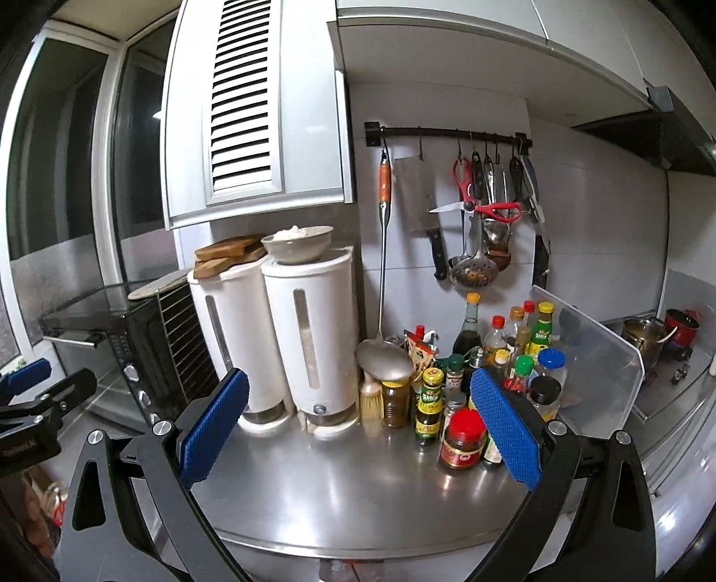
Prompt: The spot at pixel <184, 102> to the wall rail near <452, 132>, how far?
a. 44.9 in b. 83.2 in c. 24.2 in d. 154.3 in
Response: c.

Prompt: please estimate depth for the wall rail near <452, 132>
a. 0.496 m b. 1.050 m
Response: a.

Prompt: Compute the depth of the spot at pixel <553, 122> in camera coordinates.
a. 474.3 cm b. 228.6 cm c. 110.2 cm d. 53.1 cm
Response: d.

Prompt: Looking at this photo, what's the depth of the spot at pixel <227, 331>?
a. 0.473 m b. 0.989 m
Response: a.

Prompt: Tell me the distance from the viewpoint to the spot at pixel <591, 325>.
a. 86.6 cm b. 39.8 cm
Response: b.

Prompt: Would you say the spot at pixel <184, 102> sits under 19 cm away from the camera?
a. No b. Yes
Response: a.

